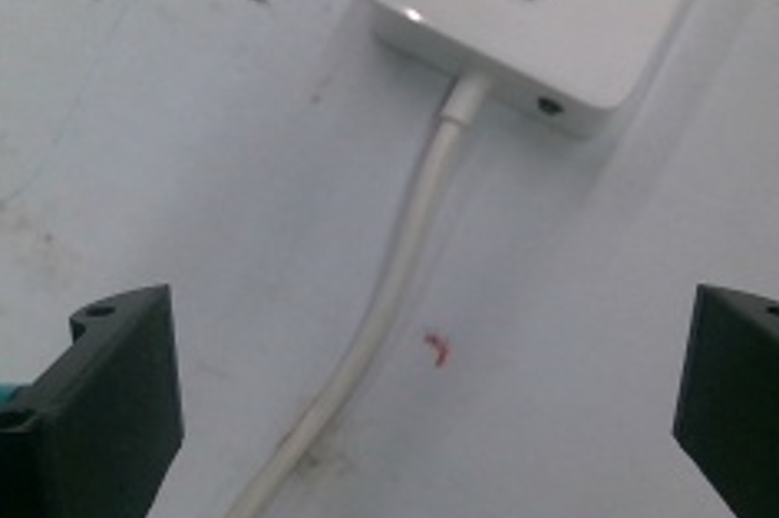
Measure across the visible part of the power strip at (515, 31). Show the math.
Physical span ≈ 8.6 cm
Endpoints: (377, 31), (665, 31)
Apparent span = 665 - 377 = 288 px
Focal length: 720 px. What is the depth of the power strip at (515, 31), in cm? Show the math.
Depth = focal length × physical span / apparent span = 720 × 8.6 / 288 = 21.5 cm
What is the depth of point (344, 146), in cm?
24.1
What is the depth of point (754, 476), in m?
0.09
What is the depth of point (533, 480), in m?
0.23
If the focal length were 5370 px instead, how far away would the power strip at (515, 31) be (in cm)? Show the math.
Depth = focal length × physical span / apparent span = 5370 × 8.6 / 288 = 160.4 cm
